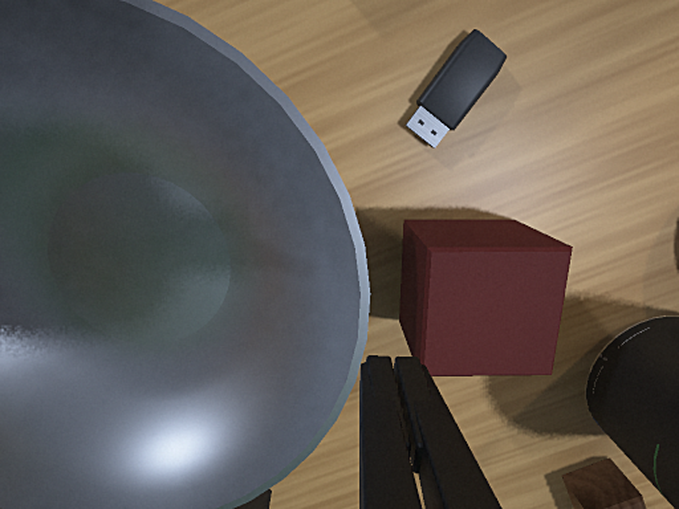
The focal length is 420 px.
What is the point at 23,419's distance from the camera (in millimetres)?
167

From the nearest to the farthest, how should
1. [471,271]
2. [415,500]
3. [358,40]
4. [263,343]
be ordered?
[415,500] < [471,271] < [358,40] < [263,343]

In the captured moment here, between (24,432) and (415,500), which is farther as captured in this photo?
(24,432)

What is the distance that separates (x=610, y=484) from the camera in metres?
0.20

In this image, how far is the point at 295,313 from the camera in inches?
6.48

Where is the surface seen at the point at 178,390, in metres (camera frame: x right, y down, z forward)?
(-0.070, 0.059, 0.181)

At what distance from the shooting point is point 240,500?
0.15 metres

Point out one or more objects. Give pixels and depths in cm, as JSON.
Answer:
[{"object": "bowl", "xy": [162, 265], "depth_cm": 17.1}, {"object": "plug", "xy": [456, 88], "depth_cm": 15.0}, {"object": "cube", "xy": [482, 296], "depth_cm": 13.3}]

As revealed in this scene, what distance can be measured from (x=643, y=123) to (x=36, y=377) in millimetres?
265

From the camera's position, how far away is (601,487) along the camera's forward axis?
0.641ft

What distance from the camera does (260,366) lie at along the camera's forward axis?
0.567 ft

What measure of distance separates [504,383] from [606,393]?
0.04 metres

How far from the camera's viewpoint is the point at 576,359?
192 millimetres

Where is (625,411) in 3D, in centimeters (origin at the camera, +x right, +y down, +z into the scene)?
(11.3, 6.2, 16.5)

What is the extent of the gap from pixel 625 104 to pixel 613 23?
3.0 centimetres

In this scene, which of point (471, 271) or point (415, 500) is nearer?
point (415, 500)

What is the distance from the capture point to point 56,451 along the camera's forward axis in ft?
0.55

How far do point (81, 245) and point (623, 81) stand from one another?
0.726 feet
